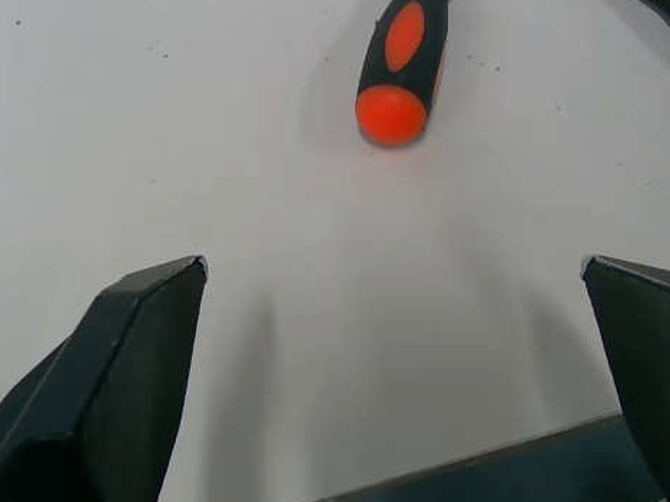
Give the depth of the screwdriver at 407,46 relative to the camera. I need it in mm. Around 174 millimeters.
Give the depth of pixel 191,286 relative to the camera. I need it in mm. Around 97 millimeters.
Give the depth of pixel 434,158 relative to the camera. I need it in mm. Around 172 millimeters.
